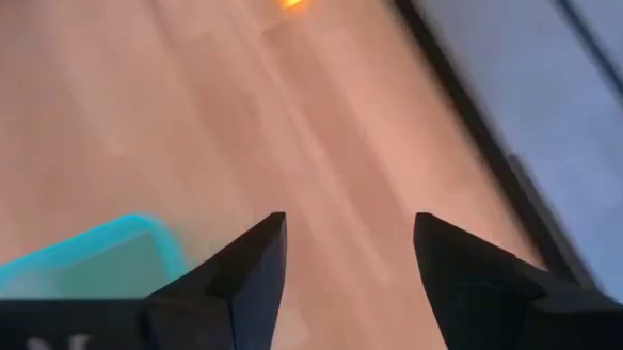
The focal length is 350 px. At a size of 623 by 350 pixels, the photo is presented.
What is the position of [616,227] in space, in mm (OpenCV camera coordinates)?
(1104, 191, 1250)

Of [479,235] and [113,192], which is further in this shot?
[479,235]

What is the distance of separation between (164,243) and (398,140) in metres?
0.250

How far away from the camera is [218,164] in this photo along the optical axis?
0.336 metres

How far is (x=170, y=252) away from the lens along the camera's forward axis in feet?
1.041

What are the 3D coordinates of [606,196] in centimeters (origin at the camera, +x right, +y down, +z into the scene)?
(108.2, 8.0, 126.5)

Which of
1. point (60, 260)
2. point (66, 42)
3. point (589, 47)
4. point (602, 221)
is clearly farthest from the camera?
point (589, 47)

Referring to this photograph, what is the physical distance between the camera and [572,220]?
124.0 cm

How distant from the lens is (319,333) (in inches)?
12.68

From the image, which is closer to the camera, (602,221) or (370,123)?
(370,123)

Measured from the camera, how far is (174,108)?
0.340m

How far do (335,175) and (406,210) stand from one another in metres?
0.081

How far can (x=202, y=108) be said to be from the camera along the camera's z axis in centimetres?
34.3

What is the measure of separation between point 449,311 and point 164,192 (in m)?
0.297

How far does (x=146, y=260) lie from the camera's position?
313 millimetres

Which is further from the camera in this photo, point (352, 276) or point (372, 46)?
point (372, 46)

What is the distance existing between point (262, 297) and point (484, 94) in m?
1.406

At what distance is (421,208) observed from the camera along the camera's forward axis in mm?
353

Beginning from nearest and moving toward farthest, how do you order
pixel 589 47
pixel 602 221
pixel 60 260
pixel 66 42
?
pixel 60 260
pixel 66 42
pixel 602 221
pixel 589 47

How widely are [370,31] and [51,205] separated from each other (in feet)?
1.181

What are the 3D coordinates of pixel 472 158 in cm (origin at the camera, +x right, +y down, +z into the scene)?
(17.0, -1.8, 36.8)

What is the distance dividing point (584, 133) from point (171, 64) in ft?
4.938

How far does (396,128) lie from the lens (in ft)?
1.191
